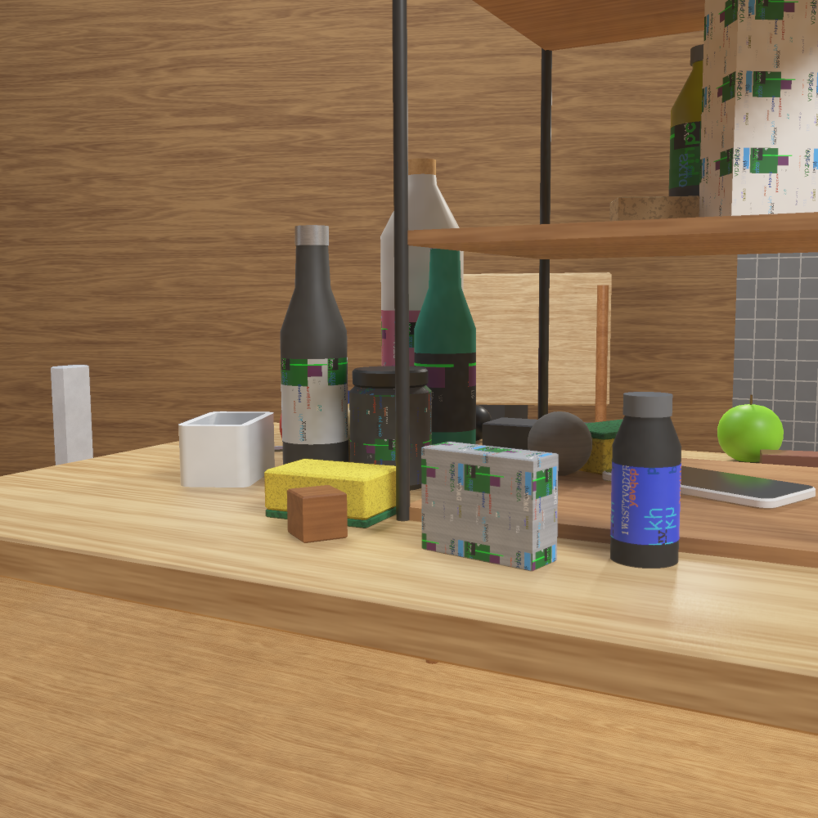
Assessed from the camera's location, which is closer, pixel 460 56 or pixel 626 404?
pixel 626 404

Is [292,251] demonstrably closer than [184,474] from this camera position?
No

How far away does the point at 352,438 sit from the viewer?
32.34 inches

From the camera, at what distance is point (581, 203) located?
11.127 ft

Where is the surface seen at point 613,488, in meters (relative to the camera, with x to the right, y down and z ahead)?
(0.129, 0.050, 0.589)

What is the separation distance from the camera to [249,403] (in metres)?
3.643

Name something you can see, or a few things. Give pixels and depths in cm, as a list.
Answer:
- sponge (348, 478): 68.5 cm
- ball (562, 440): 79.8 cm

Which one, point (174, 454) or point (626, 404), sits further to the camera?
point (174, 454)

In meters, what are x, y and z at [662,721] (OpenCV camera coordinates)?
(0.475, 0.585, 1.749)

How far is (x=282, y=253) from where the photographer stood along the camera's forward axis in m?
3.558

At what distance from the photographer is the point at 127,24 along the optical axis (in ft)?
11.596

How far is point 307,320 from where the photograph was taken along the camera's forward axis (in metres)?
0.813

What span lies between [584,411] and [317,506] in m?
2.923

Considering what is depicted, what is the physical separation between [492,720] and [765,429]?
40.68 inches

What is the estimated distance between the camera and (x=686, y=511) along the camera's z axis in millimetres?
686

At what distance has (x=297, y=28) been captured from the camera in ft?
11.327

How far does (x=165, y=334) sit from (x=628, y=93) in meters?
1.950

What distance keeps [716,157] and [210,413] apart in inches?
20.36
